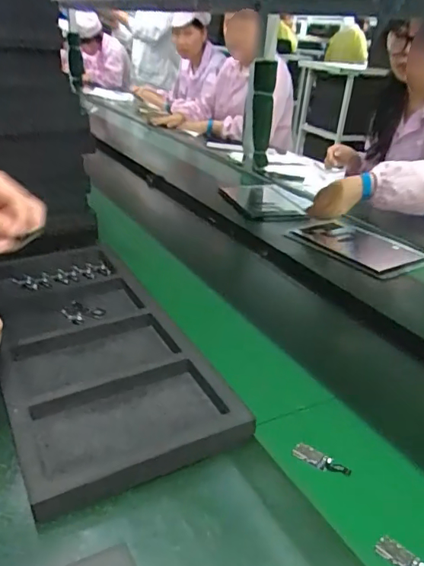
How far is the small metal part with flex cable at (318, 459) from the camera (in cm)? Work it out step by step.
Opposite edges: (294, 447), (349, 476)
Physical span ≈ 6.5 cm
Span in pixels = √((349 − 294)² + (476 − 447)²) = 62 px
Focal length ≈ 480 px
Depth = focal length × physical span ÷ span in pixels = 480 × 6.5 ÷ 62 = 50.3 cm
